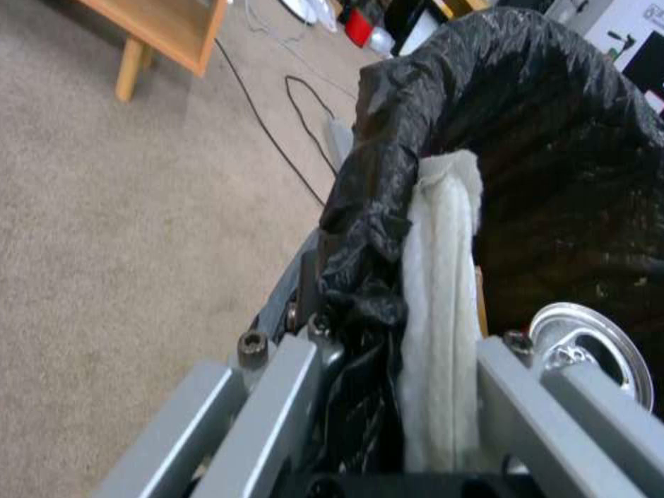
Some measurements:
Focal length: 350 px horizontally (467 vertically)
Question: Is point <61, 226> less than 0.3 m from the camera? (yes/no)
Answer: No.

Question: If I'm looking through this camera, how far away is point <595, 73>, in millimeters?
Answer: 150 mm from the camera.

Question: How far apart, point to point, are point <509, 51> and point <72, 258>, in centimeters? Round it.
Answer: Somewhere around 65 cm.

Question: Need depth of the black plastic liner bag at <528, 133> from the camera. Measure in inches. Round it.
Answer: About 7 in from the camera.

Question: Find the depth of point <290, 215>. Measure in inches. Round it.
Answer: The depth is 39 in.

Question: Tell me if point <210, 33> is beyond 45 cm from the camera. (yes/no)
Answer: Yes.

